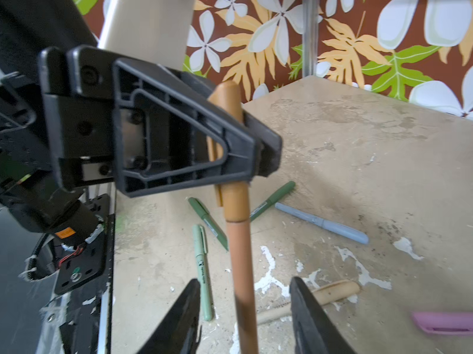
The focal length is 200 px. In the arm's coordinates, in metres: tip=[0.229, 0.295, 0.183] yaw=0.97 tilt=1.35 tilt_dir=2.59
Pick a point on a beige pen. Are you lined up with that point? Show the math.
Beige pen: pixel (328, 291)
Spot straight below the gripper: (241, 289)
Error right in the picture ≈ 0.071 m
Error up in the picture ≈ 0.057 m
Picture right, in the arm's axes = (cos(yaw), sin(yaw)) = (cos(0.97), sin(0.97)) = (0.565, 0.825)
Picture up, in the arm's axes = (-sin(yaw), cos(yaw)) = (-0.825, 0.565)
Move = error right × picture right + error up × picture up = 0.071 × (0.565, 0.825) + 0.057 × (-0.825, 0.565) = (-0.007, 0.091) m
Target = tip + move = (0.229, 0.295) + (-0.007, 0.091) = (0.222, 0.386) m
Distance to move = √((-0.007)² + 0.091²) = 0.091 m
Lined up (within 0.02 m)? 0.091 ≥ 0.02, so no
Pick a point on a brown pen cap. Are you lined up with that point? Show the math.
Brown pen cap: pixel (231, 196)
Spot straight below the gripper: (241, 289)
Error right in the picture ≈ 0.003 m
Error up in the picture ≈ 0.023 m
Picture right, in the arm's axes = (cos(yaw), sin(yaw)) = (cos(0.97), sin(0.97)) = (0.565, 0.825)
Picture up, in the arm's axes = (-sin(yaw), cos(yaw)) = (-0.825, 0.565)
Move = error right × picture right + error up × picture up = 0.003 × (0.565, 0.825) + 0.023 × (-0.825, 0.565) = (-0.017, 0.015) m
Target = tip + move = (0.229, 0.295) + (-0.017, 0.015) = (0.212, 0.310) m
Distance to move = √((-0.017)² + 0.015²) = 0.023 m
Lined up (within 0.02 m)? 0.023 ≥ 0.02, so no
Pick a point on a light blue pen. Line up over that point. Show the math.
Light blue pen: pixel (322, 222)
Spot straight below the gripper: (241, 289)
Error right in the picture ≈ 0.091 m
Error up in the picture ≈ 0.143 m
Picture right, in the arm's axes = (cos(yaw), sin(yaw)) = (cos(0.97), sin(0.97)) = (0.565, 0.825)
Picture up, in the arm's axes = (-sin(yaw), cos(yaw)) = (-0.825, 0.565)
Move = error right × picture right + error up × picture up = 0.091 × (0.565, 0.825) + 0.143 × (-0.825, 0.565) = (-0.067, 0.156) m
Target = tip + move = (0.229, 0.295) + (-0.067, 0.156) = (0.162, 0.451) m
Distance to move = √((-0.067)² + 0.156²) = 0.170 m
Lined up already (within 0.02 m)? 0.170 ≥ 0.02, so no
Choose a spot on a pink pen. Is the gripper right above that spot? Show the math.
Pink pen: pixel (467, 322)
Spot straight below the gripper: (241, 289)
Error right in the picture ≈ 0.186 m
Error up in the picture ≈ 0.020 m (measured parallel to the ground, though from here the point appears below the landing spot)
Picture right, in the arm's axes = (cos(yaw), sin(yaw)) = (cos(0.97), sin(0.97)) = (0.565, 0.825)
Picture up, in the arm's axes = (-sin(yaw), cos(yaw)) = (-0.825, 0.565)
Move = error right × picture right + error up × picture up = 0.186 × (0.565, 0.825) + 0.020 × (-0.825, 0.565) = (0.089, 0.165) m
Target = tip + move = (0.229, 0.295) + (0.089, 0.165) = (0.318, 0.460) m
Distance to move = √(0.089² + 0.165²) = 0.187 m
Lined up (within 0.02 m)? 0.187 ≥ 0.02, so no
